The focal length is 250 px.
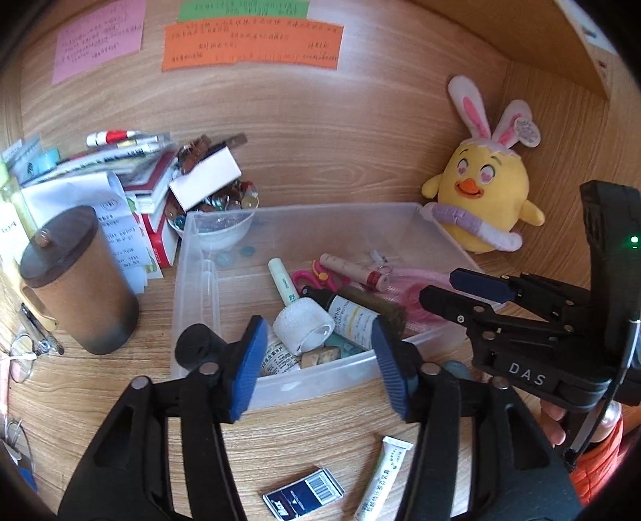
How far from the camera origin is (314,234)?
26.2 cm

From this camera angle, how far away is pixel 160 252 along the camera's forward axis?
21.7 cm

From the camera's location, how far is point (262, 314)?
0.737ft

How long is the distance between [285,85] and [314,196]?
0.547 feet

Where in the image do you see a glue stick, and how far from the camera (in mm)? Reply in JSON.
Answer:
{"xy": [282, 280], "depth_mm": 236}

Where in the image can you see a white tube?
(382, 481)

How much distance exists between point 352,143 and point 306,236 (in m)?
0.160

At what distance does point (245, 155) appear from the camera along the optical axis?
0.930ft

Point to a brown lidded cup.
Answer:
(80, 280)

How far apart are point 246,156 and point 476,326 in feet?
0.988

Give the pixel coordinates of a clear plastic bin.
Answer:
[280, 386]

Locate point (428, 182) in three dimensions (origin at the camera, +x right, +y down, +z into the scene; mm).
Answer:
(188, -132, 384)

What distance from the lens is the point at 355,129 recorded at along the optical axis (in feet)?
0.987

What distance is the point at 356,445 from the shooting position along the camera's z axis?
14.6 centimetres

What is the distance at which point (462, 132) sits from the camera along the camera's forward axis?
13.18 inches

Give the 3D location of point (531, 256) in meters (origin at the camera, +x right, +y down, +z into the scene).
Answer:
(0.358, -0.005, 0.303)

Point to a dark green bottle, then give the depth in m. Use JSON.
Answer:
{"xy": [366, 314], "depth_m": 0.161}

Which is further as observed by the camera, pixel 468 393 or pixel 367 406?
pixel 367 406

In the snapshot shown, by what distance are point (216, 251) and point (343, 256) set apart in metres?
0.148

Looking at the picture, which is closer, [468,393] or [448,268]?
[468,393]

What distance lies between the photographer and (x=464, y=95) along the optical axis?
10.35 inches

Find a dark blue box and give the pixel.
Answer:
(303,495)

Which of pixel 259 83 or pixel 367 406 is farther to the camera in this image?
pixel 259 83
